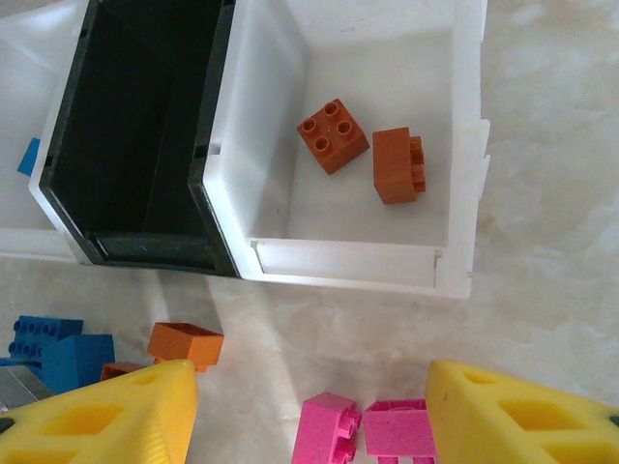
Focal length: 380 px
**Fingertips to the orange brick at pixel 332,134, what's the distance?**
Something like 17 centimeters.

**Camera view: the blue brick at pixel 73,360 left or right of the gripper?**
I'm going with left.

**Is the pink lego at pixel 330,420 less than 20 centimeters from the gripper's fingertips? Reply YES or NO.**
YES

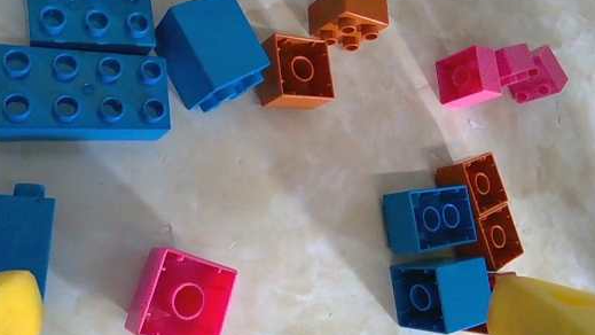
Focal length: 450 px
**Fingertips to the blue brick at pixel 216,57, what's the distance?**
Something like 11 centimeters.

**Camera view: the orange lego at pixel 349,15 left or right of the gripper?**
I'm going with right.

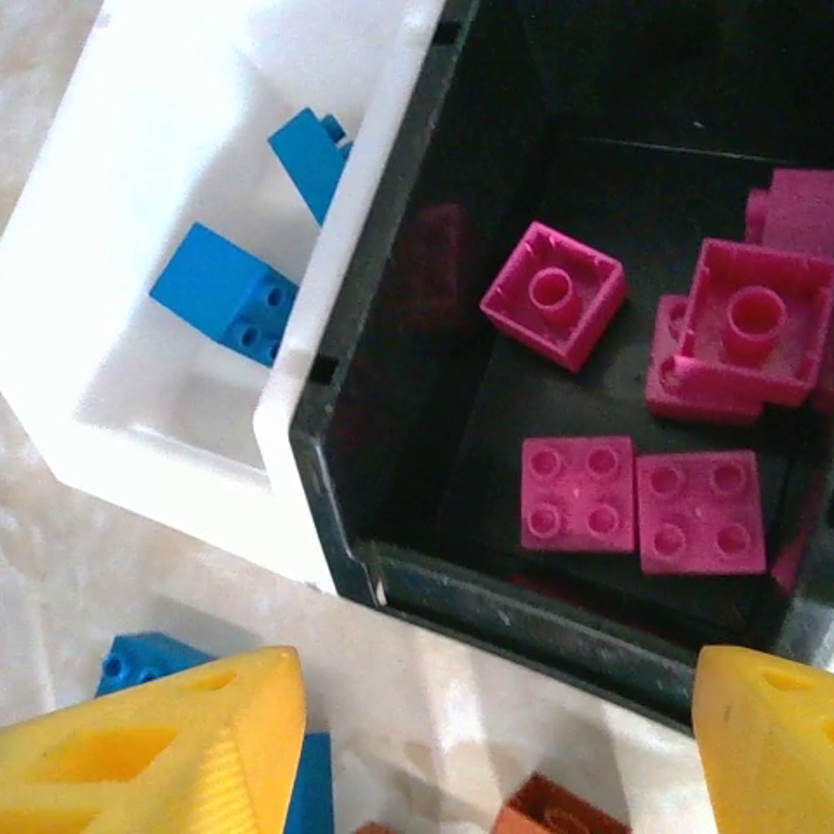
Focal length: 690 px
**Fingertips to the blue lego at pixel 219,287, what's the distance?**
Something like 19 centimeters.

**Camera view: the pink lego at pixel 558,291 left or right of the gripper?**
I'm going with right.

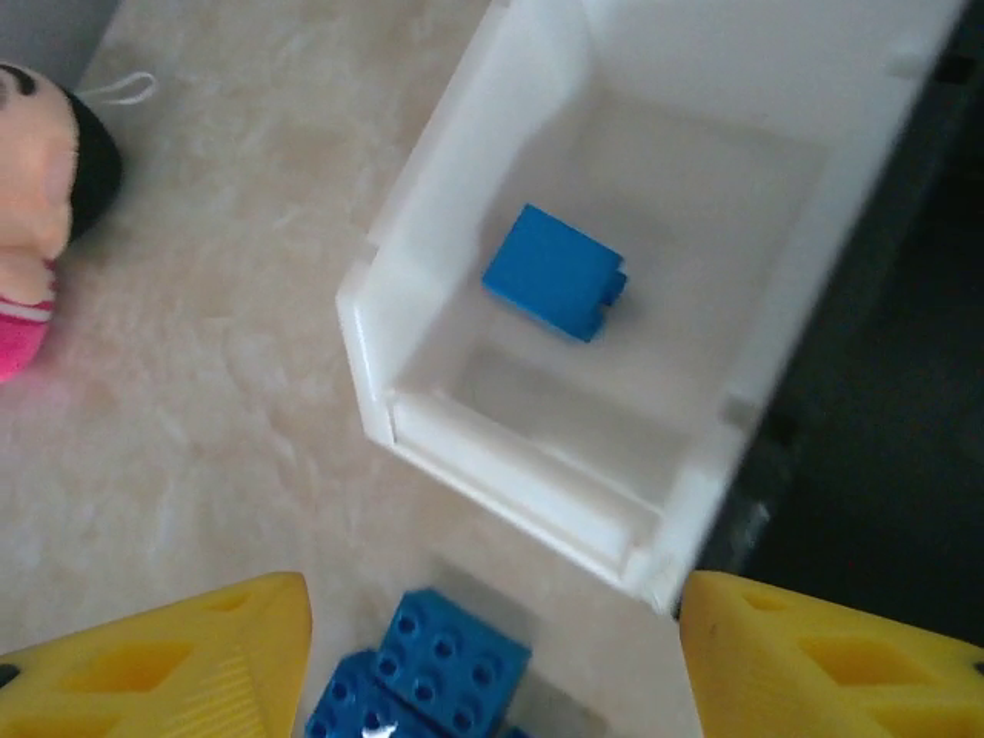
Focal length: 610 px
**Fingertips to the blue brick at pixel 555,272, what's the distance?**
Something like 14 centimeters.

